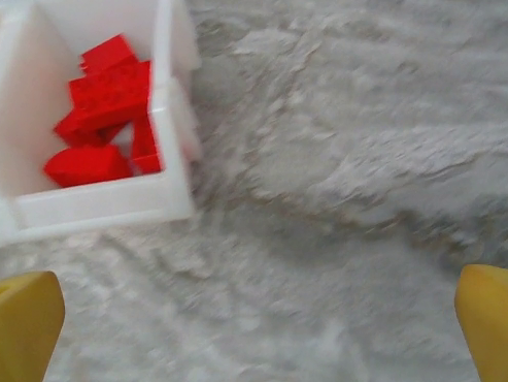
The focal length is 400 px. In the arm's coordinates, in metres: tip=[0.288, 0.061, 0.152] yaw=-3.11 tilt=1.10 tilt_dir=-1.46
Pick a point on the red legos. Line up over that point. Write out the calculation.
Red legos: pixel (106, 105)
Where the gripper would land: (308, 369)
Offset right in the picture ≈ -0.113 m
Offset up in the picture ≈ 0.150 m
Picture right, in the arm's axes = (cos(yaw), sin(yaw)) = (cos(-3.11), sin(-3.11)) = (-1.000, -0.032)
Picture up, in the arm's axes = (-sin(yaw), cos(yaw)) = (0.032, -1.000)
Move = offset right · picture right + offset up · picture up = -0.113 · (-1.000, -0.032) + 0.150 · (0.032, -1.000) = (0.118, -0.146) m
Target = tip + move = (0.288, 0.061) + (0.118, -0.146) = (0.406, -0.085) m
Distance to move = √(0.118² + (-0.146)²) = 0.188 m
Lined up before the move (within 0.02 m)? 0.188 ≥ 0.02, so no
